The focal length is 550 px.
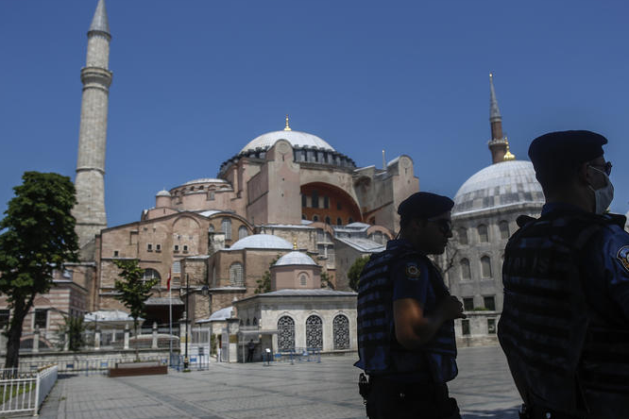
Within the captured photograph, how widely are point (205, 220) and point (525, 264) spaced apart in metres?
43.3

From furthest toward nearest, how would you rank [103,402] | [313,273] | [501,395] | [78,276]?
[78,276]
[313,273]
[103,402]
[501,395]

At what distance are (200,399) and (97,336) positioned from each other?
63.2ft

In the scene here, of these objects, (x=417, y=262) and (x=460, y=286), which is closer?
(x=417, y=262)

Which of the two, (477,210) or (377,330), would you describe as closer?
(377,330)

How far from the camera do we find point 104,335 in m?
28.9

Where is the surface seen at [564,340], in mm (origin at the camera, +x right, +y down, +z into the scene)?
(817, 428, 1782)

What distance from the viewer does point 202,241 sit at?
43656mm

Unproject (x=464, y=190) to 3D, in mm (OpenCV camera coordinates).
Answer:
(12103, -1564, 44068)

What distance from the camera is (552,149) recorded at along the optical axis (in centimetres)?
207

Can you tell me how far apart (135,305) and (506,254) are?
29140 millimetres

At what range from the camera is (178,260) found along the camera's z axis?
42.6m

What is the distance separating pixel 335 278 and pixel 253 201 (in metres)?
10.6

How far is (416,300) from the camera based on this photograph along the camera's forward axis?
237 cm

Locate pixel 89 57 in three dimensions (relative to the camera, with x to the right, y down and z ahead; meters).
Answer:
(-17.82, -12.07, 43.44)

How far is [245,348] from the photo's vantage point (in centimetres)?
2573

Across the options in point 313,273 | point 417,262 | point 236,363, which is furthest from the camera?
point 313,273

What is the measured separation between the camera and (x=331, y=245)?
151 ft

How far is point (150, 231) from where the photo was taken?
42353 millimetres

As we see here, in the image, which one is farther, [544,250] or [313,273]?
[313,273]

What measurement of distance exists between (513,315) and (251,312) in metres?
26.0

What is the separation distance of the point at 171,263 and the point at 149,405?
109ft

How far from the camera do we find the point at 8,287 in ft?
60.5
